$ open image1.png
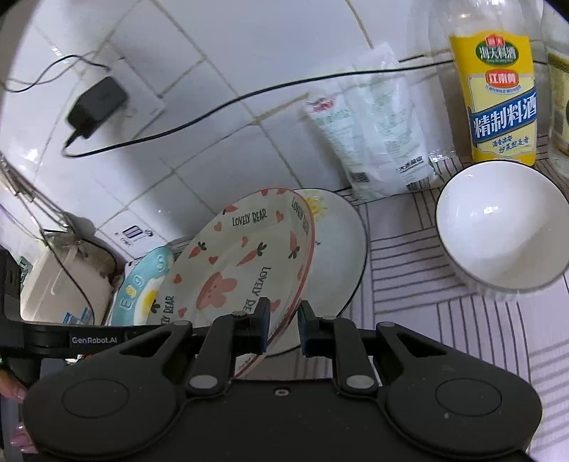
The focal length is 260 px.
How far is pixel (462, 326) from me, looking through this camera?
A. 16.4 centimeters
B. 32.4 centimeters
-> A. 16.4 centimeters
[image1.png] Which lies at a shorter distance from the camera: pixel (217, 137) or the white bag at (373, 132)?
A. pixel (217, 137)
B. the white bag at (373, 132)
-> B. the white bag at (373, 132)
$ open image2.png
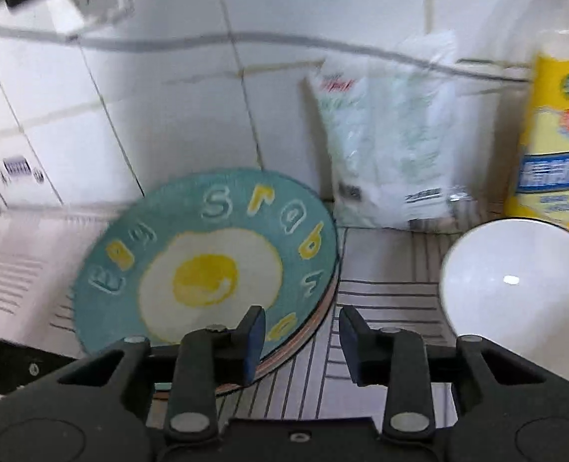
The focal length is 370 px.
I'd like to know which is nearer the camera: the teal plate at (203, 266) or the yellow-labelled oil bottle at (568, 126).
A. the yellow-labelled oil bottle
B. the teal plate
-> A. the yellow-labelled oil bottle
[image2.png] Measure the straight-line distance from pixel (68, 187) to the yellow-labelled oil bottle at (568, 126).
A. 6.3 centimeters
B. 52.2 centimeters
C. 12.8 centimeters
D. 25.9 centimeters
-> B. 52.2 centimeters
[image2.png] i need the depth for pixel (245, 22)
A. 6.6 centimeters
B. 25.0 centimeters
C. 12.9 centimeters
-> B. 25.0 centimeters
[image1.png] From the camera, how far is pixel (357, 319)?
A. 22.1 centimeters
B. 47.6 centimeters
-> A. 22.1 centimeters
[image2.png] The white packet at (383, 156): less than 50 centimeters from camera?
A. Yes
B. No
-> A. Yes
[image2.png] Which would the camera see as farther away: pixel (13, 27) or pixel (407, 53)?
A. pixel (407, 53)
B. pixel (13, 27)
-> B. pixel (13, 27)
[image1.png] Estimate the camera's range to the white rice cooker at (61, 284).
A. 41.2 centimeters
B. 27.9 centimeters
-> A. 41.2 centimeters
